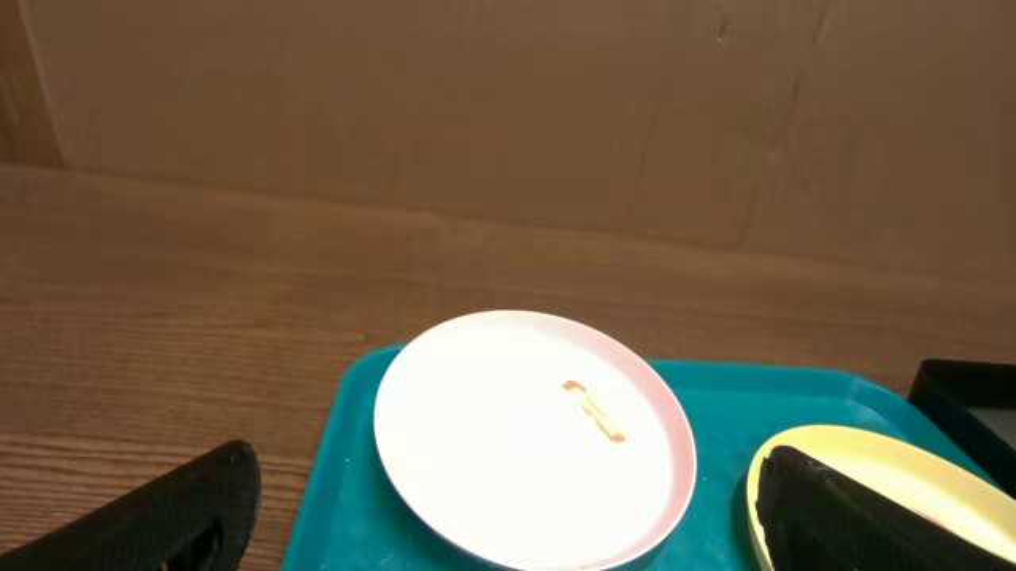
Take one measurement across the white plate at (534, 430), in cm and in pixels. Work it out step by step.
True span: about 18.3 cm
Opposite edges: (377, 440), (692, 440)
Apparent span = 692 - 377 = 315 px
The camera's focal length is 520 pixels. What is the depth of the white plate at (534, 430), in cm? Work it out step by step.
Distance = focal length * true span / apparent span = 520 * 18.3 / 315 = 30.2 cm
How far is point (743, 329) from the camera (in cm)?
46.8
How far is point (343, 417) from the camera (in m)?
0.305
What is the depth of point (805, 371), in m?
0.397
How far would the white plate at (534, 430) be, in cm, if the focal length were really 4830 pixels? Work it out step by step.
Distance = focal length * true span / apparent span = 4830 * 18.3 / 315 = 280.6 cm
